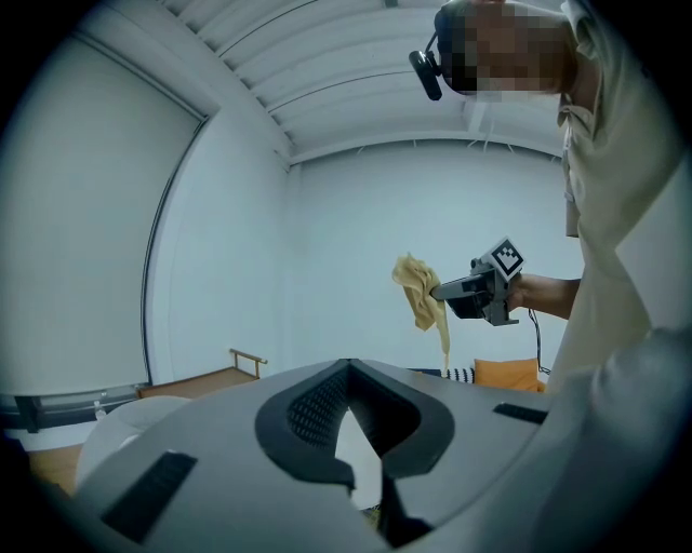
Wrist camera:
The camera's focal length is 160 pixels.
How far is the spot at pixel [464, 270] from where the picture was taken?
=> Around 1061mm
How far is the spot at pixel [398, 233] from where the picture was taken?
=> Around 1266mm
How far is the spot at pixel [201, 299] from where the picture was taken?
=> Around 867mm
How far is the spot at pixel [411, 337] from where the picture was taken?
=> Around 1115mm
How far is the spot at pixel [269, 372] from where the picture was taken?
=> Around 1305mm
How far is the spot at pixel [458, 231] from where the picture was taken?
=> Around 1111mm
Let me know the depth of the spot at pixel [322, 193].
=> Around 1567mm
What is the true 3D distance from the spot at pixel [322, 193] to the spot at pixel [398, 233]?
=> Around 883mm
